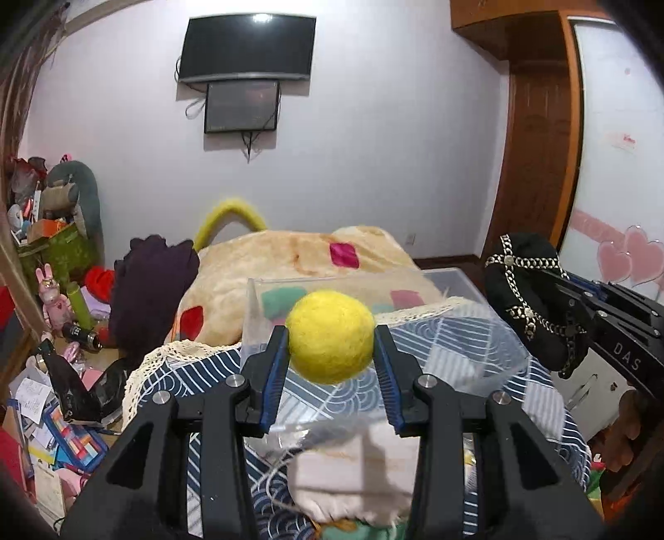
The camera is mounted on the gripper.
depth of pixel (x=310, y=116) - 1.26 m.
z offset pixel (x=232, y=186) from pixel (x=499, y=285) - 1.18 m.
larger camera distance pixel (x=438, y=294) or pixel (x=325, y=109) - Pixel (x=325, y=109).
closer to camera (pixel (x=472, y=99) vs pixel (x=318, y=282)) - Pixel (x=318, y=282).
